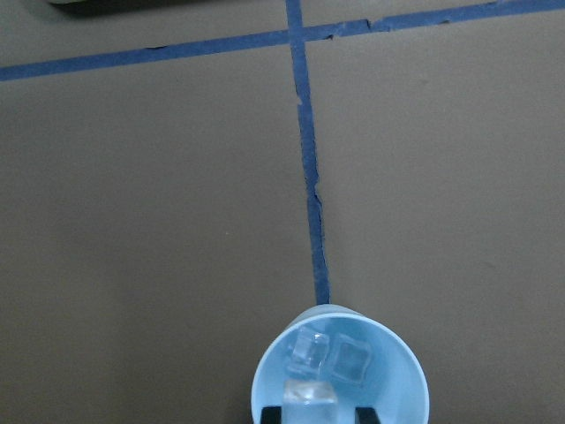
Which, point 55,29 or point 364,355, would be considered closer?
point 364,355

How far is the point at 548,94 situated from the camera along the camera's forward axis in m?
0.260

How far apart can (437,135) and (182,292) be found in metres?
0.195

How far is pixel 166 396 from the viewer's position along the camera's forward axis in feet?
0.868

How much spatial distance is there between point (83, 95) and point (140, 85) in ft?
0.133

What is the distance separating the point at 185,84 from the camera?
0.274 metres

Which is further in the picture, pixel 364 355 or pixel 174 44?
pixel 174 44

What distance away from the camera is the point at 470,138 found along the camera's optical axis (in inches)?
10.31

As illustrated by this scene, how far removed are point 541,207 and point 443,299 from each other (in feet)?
0.279

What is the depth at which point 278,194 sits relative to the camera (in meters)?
0.267

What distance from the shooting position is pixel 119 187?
0.273 m

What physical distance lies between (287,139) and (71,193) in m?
0.149

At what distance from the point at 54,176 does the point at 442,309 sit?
0.270 meters

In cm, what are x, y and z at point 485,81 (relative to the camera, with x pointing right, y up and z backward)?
(13.1, 8.3, -26.3)

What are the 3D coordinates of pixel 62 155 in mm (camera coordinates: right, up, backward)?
(-150, 37, -277)

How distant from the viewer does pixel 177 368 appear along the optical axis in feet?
0.870

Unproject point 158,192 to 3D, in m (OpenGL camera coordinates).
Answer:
(-0.083, 0.012, -0.272)

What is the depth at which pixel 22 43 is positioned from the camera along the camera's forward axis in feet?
0.925

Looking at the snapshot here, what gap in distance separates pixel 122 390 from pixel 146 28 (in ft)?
0.794

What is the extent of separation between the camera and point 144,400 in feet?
0.870
